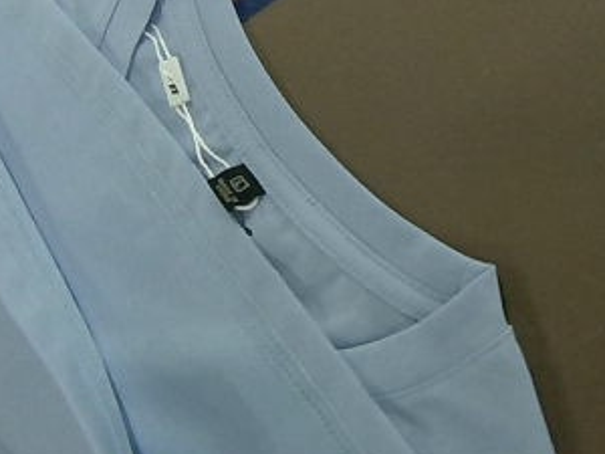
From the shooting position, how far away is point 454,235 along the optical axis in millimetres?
293

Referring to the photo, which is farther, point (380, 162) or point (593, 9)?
point (380, 162)

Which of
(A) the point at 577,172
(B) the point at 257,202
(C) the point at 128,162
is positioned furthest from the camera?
(C) the point at 128,162

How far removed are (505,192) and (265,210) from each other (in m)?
0.09

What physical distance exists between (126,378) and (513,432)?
0.453 ft

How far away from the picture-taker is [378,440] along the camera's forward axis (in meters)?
0.30

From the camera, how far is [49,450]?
1.151ft

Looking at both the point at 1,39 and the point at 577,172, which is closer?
the point at 577,172

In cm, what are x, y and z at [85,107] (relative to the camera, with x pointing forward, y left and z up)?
(36.4, 8.2, 4.6)

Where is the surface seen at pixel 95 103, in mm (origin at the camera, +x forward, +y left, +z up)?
(362, 78, 47)

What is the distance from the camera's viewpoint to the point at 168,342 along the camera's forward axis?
13.21 inches

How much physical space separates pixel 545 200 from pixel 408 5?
82mm

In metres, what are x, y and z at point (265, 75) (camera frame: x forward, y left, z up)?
(0.329, 0.013, 0.053)

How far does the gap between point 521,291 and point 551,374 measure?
2.6cm

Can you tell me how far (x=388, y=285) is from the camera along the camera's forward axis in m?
0.30

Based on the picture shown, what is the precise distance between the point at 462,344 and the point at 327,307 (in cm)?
4.7

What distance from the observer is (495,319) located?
0.28m

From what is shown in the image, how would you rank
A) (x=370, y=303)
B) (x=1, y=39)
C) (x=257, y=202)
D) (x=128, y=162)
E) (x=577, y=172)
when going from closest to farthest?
(x=577, y=172), (x=370, y=303), (x=257, y=202), (x=128, y=162), (x=1, y=39)

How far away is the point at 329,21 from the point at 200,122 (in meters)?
0.06

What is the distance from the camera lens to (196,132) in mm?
341

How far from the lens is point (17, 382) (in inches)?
14.23

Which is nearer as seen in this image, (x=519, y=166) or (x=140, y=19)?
(x=519, y=166)

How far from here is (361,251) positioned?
1.008 ft
